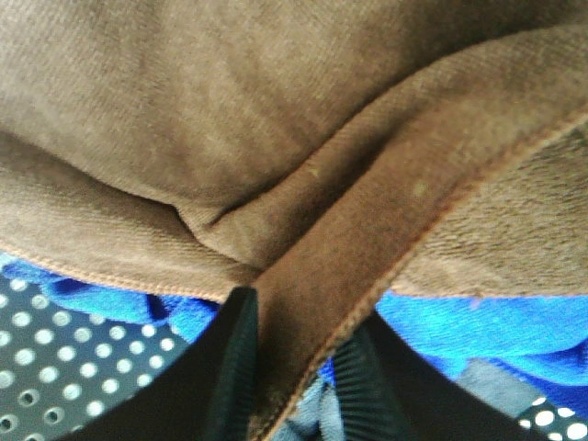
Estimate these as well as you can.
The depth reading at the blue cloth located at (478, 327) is 15.2 centimetres.
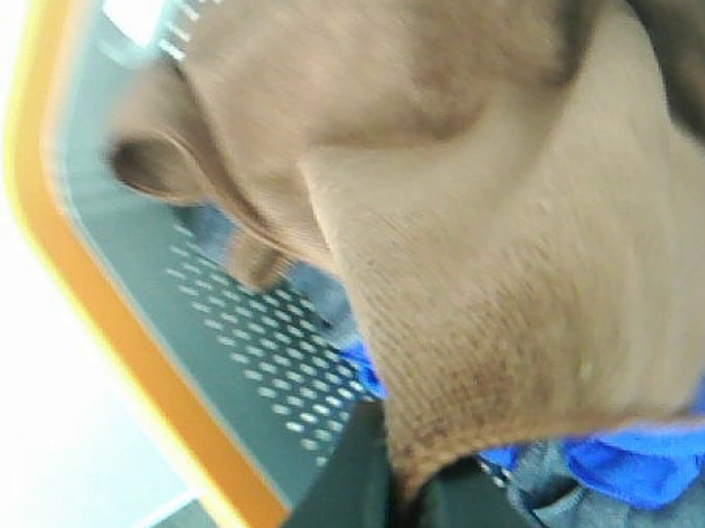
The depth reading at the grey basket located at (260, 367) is 37.1 centimetres.
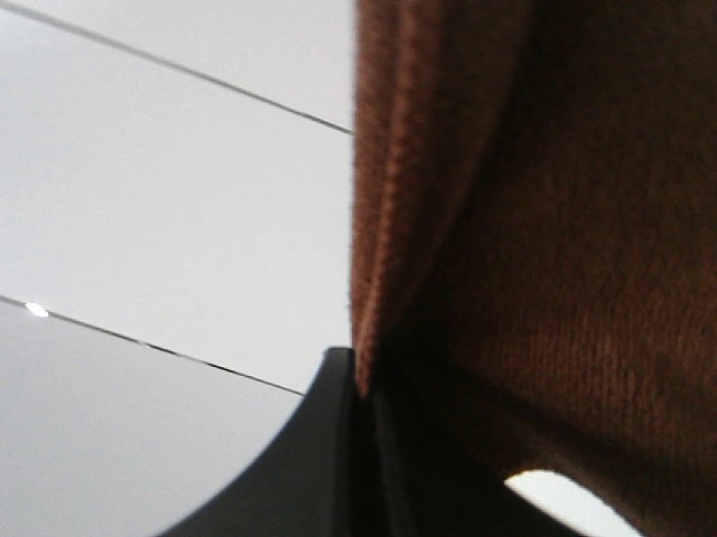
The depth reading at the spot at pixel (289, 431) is 8.4 centimetres.
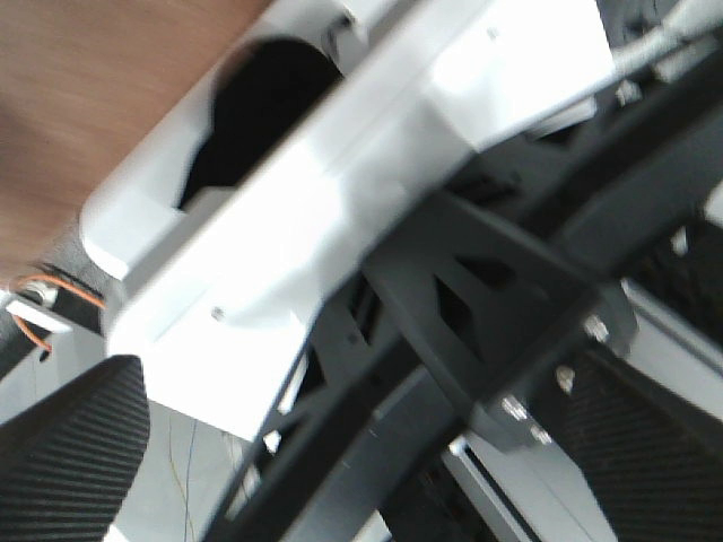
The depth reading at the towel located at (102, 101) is 14.6 centimetres.
